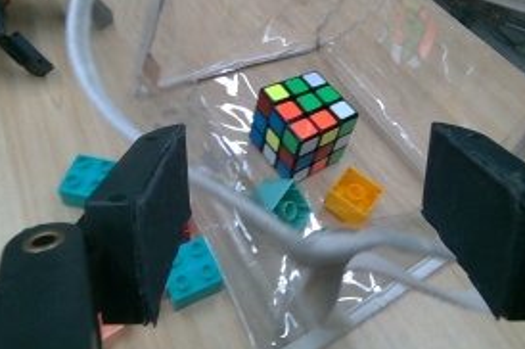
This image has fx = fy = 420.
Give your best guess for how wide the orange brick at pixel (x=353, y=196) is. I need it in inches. 1.3 in
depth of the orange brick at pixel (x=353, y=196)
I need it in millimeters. 306 mm
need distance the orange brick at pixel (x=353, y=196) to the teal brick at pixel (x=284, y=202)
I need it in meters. 0.054 m
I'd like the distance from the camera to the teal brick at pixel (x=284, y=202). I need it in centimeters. 28.9 cm
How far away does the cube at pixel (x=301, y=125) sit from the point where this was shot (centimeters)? 29.2 cm
